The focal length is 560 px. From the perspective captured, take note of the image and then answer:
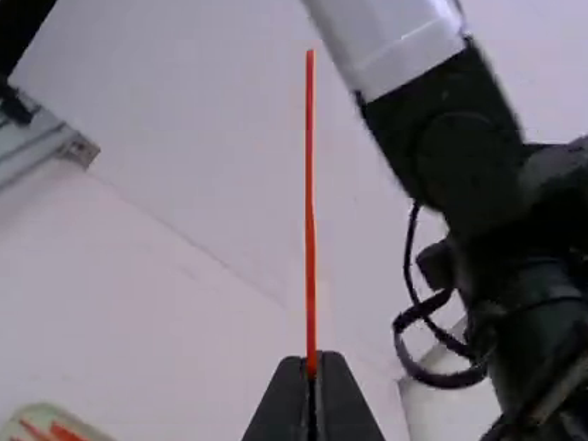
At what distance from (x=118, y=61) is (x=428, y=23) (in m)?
0.636

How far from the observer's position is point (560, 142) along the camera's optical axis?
2.572 ft

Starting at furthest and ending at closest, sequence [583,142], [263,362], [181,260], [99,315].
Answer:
[181,260] > [263,362] > [99,315] > [583,142]

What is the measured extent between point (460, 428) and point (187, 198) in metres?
0.520

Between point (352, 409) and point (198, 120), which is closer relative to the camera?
point (352, 409)

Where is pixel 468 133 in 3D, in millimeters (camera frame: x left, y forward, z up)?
(-72, 223, 36)

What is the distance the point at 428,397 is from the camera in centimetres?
89.7

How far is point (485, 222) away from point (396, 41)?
0.281 ft

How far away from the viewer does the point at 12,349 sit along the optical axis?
50.9 centimetres

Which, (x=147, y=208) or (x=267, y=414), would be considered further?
(x=147, y=208)

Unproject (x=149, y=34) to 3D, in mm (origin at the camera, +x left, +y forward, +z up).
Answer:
(198, 746, 254)

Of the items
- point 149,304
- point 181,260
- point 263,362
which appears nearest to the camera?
point 149,304

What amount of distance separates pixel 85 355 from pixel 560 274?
471 mm

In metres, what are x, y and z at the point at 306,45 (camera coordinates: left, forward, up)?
(-0.016, 0.744, 0.239)

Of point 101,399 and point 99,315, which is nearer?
point 101,399

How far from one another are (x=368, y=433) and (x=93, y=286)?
0.622 metres

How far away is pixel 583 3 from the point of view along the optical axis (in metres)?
0.709

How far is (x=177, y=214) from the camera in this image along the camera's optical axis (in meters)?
0.847

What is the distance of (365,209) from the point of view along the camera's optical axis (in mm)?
835

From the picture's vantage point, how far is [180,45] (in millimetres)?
751

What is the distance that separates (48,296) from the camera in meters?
0.585

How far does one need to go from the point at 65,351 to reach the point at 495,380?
445 millimetres

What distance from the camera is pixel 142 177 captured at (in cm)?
82.7
